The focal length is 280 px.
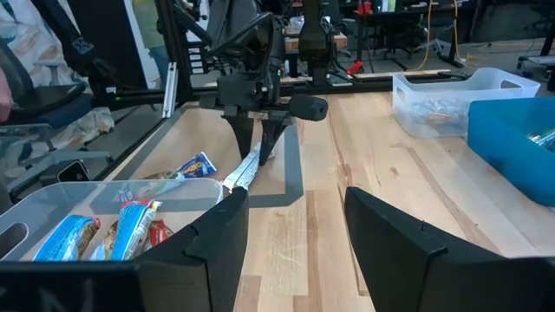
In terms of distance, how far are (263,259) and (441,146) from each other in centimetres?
35.3

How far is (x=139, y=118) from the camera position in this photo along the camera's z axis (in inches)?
128.08

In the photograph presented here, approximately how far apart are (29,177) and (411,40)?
212.79 inches

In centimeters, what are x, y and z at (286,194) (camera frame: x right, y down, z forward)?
(1.4, 5.2, 37.6)

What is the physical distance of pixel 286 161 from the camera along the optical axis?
17.79 inches

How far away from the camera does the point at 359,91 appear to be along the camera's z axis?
728mm

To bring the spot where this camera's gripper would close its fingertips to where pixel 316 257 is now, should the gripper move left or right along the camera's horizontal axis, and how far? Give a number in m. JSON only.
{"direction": "right", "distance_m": 0.030}

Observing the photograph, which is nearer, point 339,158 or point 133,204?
point 133,204

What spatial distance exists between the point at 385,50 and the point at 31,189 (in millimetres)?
5307

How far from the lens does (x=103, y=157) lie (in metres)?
2.21

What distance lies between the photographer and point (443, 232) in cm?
6.9

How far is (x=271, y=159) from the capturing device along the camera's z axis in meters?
0.47

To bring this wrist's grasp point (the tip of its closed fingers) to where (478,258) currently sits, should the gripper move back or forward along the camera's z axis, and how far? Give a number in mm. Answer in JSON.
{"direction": "back", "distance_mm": 53}

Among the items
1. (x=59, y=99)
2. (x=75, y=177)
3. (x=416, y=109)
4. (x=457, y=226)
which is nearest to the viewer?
(x=457, y=226)

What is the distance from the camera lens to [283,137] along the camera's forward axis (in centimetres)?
53.1

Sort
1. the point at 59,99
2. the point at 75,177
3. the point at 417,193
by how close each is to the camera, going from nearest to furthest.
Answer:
the point at 417,193, the point at 75,177, the point at 59,99

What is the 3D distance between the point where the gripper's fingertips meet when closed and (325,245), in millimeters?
205

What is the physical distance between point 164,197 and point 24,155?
251.9 cm

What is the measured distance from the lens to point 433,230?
70 mm

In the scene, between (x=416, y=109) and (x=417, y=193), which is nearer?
(x=417, y=193)

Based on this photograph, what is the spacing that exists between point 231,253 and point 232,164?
383mm

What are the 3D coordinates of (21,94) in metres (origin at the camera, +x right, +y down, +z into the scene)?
(-1.668, -0.400, 1.826)

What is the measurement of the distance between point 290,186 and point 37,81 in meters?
2.67

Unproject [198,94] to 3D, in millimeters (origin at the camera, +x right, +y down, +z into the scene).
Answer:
(-218, -171, 790)

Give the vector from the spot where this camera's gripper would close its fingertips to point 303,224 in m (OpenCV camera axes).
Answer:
(0.022, 0.061, 0.217)

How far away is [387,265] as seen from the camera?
75 millimetres

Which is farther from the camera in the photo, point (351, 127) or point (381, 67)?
point (381, 67)
